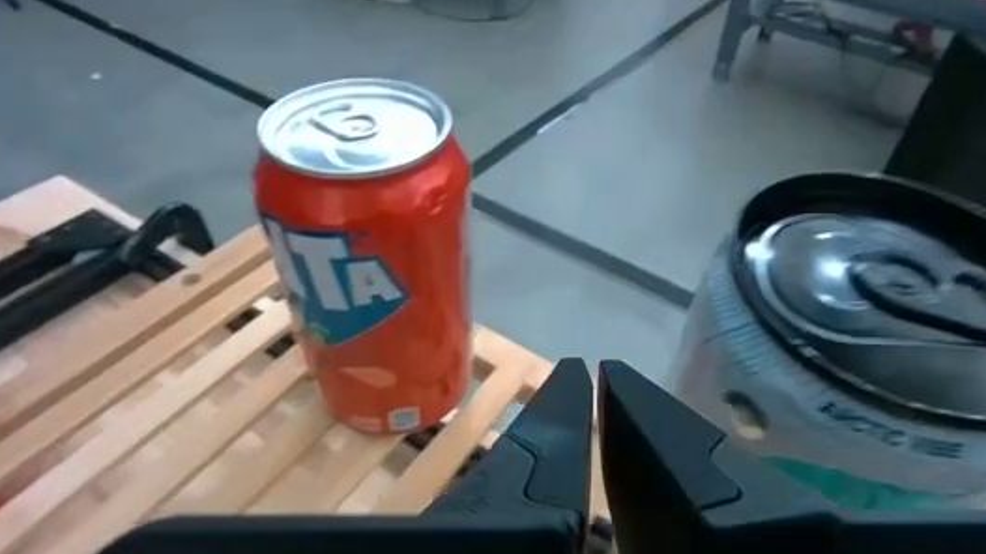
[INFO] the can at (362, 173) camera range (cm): 16.1
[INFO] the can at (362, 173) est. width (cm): 5.7
